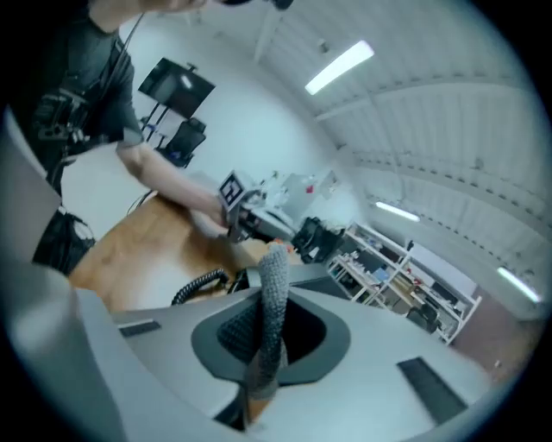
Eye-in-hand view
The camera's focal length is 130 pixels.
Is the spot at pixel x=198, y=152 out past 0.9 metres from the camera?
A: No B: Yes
B

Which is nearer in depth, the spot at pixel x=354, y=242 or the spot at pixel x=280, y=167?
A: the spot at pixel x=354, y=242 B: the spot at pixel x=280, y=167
B

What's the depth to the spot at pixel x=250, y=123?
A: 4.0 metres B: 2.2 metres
B

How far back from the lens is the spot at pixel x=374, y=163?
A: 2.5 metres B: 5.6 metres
A

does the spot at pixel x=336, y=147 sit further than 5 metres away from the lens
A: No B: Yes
A

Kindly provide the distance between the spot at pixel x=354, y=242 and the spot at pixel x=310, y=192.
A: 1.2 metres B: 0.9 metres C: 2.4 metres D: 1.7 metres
C

